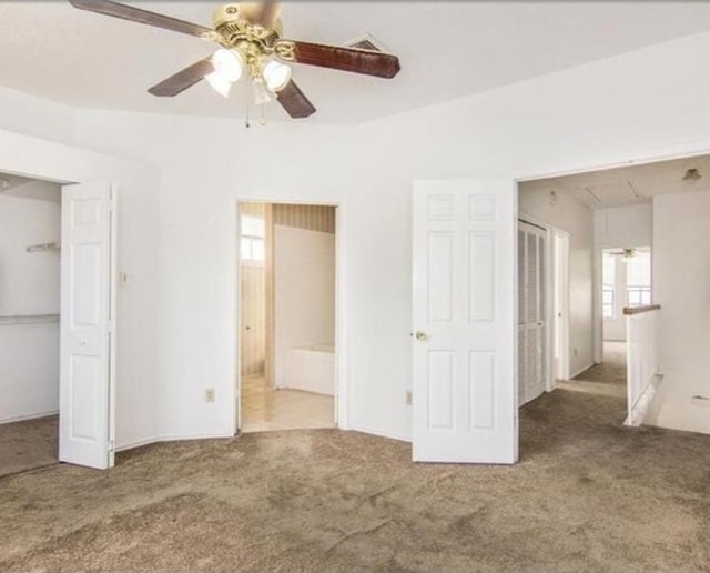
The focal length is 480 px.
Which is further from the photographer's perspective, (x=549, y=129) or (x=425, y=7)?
(x=549, y=129)

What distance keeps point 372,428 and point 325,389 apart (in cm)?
167

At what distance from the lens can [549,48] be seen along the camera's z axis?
9.55 ft

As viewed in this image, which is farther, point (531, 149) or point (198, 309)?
point (198, 309)

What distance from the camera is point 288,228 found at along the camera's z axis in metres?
6.15

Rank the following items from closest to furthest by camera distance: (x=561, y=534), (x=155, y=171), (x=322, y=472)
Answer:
(x=561, y=534), (x=322, y=472), (x=155, y=171)

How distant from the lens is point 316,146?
4188 millimetres

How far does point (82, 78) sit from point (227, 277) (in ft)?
5.69

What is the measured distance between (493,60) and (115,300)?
120 inches

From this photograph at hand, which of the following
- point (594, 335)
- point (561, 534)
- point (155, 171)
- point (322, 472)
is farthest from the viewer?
point (594, 335)

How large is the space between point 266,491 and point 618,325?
1156cm

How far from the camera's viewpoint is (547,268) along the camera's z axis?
5773mm

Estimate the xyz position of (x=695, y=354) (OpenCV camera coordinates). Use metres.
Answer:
(4.02, 0.81, 5.70)

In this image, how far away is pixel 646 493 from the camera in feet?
9.52

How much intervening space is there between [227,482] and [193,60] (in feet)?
8.86

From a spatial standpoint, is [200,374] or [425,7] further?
[200,374]

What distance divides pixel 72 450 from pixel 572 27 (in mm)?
4185

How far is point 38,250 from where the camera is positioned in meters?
4.73

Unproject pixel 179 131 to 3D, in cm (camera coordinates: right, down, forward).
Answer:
(-146, -128, 399)

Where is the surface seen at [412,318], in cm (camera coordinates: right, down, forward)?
(45, 25, 381)

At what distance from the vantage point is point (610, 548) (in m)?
2.29

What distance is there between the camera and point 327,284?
670 centimetres

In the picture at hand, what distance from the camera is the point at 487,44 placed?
9.42ft
